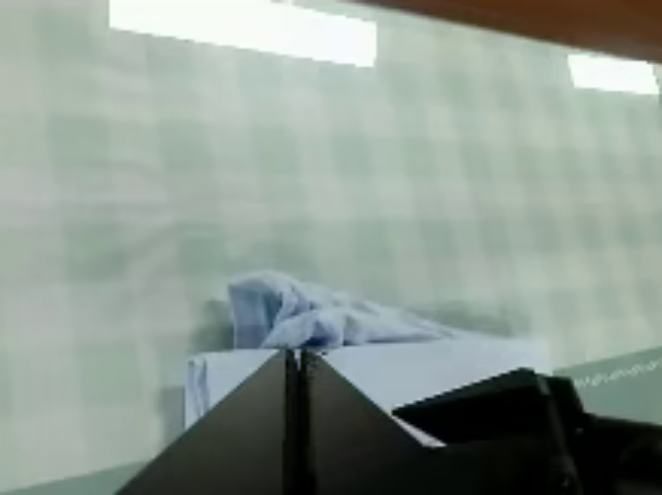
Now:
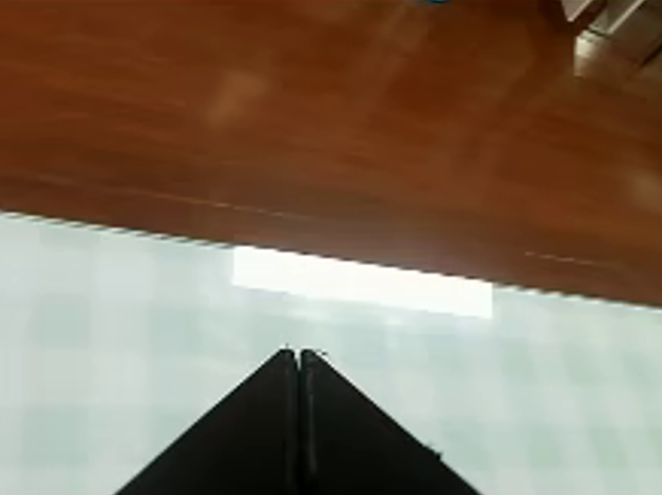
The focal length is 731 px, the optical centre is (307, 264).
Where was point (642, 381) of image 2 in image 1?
[510, 102]
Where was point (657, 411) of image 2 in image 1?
[520, 129]
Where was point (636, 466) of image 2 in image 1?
[497, 176]
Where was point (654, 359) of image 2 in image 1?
[523, 83]
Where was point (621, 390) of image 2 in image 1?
[491, 109]
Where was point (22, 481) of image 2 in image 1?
out of view
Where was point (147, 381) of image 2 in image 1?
[38, 82]
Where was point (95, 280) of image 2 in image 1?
out of view
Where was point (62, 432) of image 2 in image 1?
out of view
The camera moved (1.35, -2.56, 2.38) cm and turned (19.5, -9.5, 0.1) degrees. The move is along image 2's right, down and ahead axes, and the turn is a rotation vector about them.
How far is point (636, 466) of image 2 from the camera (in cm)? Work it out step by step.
Match in image 1: (497, 176)
Lens distortion: small
Corrected for the turn = (497, 176) rotated by (-19.5, 9.5, -0.1) degrees = (639, 430)
Disparity in y = 430 - 466 = -36 px
Pixels from centre = 430 - 264 = 166 px
Depth = (focal length * move down - pixels from centre * move ahead) / disparity = (731 * (-2.56) - 166 * 2.38) / (-36) = (-1871.36 - 395.08) / (-36) = -2266.44 / (-36) = 63.0 cm
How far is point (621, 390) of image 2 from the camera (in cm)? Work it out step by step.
Match in image 1: (491, 109)
Lens distortion: small
Corrected for the turn = (491, 109) rotated by (-19.5, 9.5, -0.1) degrees = (624, 359)
Disparity in y = 359 - 390 = -31 px
Pixels from centre = 359 - 264 = 95 px
Depth = (focal length * move down - pixels from centre * move ahead) / disparity = (731 * (-2.56) - 95 * 2.38) / (-31) = (-1871.36 - 226.1) / (-31) = -2097.46 / (-31) = 67.7 cm
